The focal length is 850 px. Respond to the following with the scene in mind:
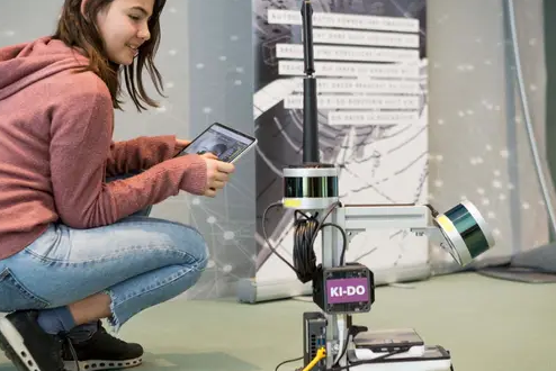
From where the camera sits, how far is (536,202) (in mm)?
3960

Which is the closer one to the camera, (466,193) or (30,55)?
(30,55)

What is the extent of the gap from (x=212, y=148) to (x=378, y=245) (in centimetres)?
148

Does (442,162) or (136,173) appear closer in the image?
(136,173)

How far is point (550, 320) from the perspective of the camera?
8.70 feet

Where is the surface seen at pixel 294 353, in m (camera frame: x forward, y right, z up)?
(2.25, 0.04, -0.44)

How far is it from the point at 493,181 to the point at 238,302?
1.46 meters

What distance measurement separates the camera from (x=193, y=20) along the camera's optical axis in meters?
3.09

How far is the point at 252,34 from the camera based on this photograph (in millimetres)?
3080

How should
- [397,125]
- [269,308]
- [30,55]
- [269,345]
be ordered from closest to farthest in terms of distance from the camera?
[30,55]
[269,345]
[269,308]
[397,125]

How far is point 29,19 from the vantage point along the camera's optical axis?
2809 mm

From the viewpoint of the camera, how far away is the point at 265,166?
3073 millimetres

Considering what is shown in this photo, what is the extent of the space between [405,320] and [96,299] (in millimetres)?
1105

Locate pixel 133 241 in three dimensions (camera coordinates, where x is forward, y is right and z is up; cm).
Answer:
(185, -31, -12)

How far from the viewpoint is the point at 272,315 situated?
9.12 ft

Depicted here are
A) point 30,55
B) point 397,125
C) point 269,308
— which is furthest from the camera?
point 397,125

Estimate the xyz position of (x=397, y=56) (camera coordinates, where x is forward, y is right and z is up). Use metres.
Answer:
(3.43, 0.48, 0.52)

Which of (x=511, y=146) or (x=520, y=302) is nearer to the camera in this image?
(x=520, y=302)

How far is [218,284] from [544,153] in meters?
1.58

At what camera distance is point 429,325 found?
2.58 meters

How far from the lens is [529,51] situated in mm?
3948

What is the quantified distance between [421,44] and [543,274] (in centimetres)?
108

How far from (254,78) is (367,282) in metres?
1.62
